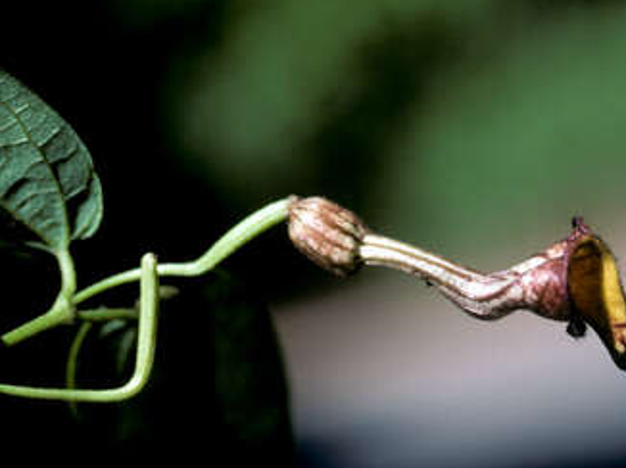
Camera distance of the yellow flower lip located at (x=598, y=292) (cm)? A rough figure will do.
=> around 16 centimeters
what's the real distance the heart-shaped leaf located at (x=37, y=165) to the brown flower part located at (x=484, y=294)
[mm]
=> around 56 millimeters
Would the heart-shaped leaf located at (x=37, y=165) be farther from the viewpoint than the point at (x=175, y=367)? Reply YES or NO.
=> NO
